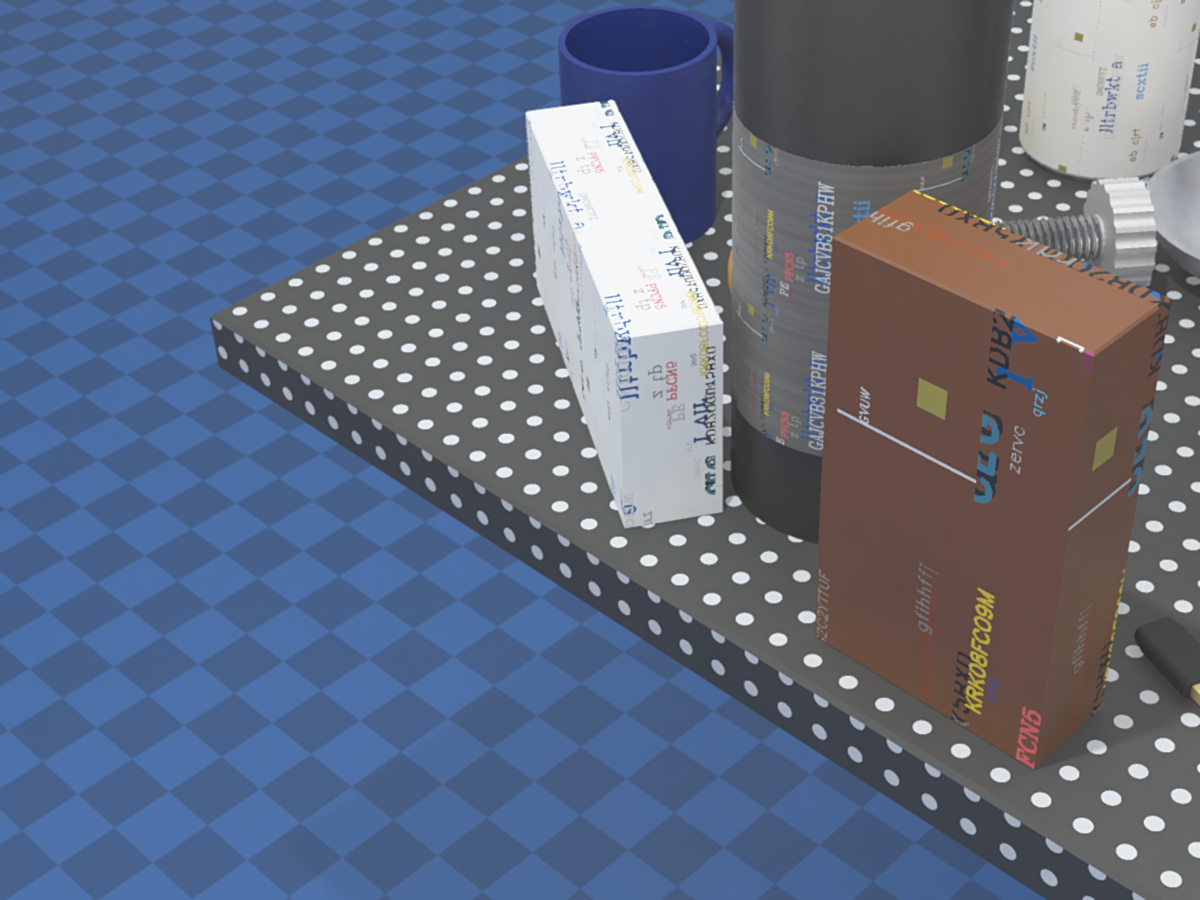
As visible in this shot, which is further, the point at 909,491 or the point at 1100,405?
the point at 909,491

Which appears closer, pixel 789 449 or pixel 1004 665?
pixel 1004 665

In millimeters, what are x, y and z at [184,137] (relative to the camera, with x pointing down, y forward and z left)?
(-380, 2349, 505)

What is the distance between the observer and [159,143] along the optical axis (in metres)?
2.339

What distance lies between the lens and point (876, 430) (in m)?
0.587

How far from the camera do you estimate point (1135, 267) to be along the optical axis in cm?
79.2

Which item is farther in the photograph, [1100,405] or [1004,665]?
[1004,665]

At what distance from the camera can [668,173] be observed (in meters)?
0.836

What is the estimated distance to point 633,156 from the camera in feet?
2.475

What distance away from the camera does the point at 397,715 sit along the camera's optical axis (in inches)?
61.26

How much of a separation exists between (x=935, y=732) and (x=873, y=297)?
0.493 feet

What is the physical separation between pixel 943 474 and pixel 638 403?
5.34 inches

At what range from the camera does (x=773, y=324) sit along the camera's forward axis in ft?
2.139

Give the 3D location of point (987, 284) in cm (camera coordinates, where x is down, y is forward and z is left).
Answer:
(-4.6, 53.8, -10.8)

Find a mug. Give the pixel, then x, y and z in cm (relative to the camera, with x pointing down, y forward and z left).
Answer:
(658, 98), at (-14.8, 81.3, -2.5)

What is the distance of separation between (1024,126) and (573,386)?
0.277 metres

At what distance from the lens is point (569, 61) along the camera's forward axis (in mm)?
820

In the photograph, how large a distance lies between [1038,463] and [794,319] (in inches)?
4.96
